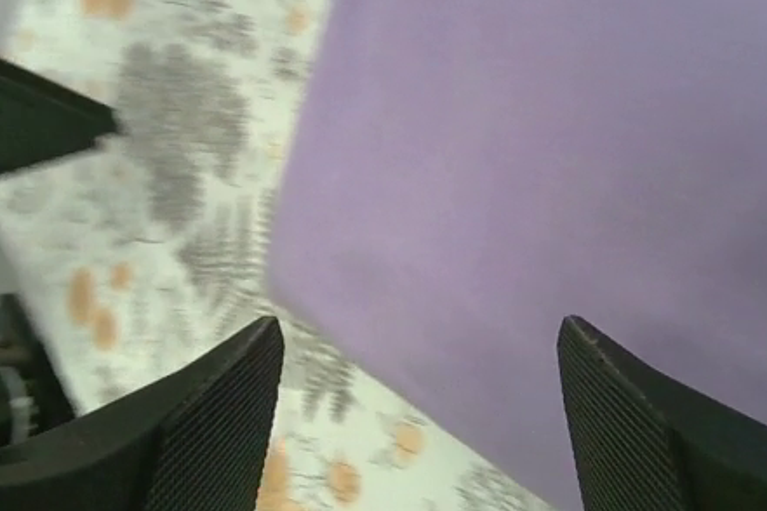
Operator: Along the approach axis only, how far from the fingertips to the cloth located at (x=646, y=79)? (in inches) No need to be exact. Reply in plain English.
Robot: Along where the gripper points, the separation between its tips and the cloth located at (x=646, y=79) is 4 in.
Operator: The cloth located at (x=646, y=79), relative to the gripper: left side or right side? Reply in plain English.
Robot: Relative to my fingers, the cloth located at (x=646, y=79) is on my right.
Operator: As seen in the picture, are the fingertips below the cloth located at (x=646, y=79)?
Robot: Yes.
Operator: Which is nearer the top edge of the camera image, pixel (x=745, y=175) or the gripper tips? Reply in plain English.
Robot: Pixel (x=745, y=175) is closer to the top edge than the gripper tips.
